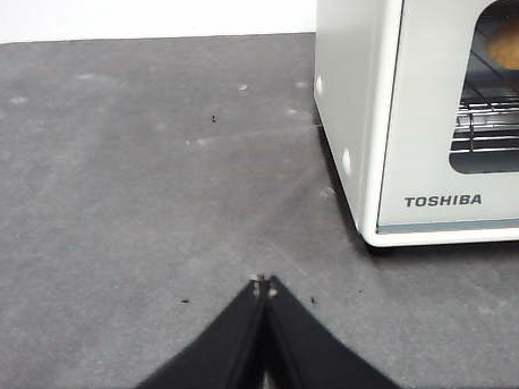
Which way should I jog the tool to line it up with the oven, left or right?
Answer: right
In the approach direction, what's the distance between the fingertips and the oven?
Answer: 14.1 centimetres
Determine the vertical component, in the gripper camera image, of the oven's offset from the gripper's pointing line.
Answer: up: 3.8 centimetres
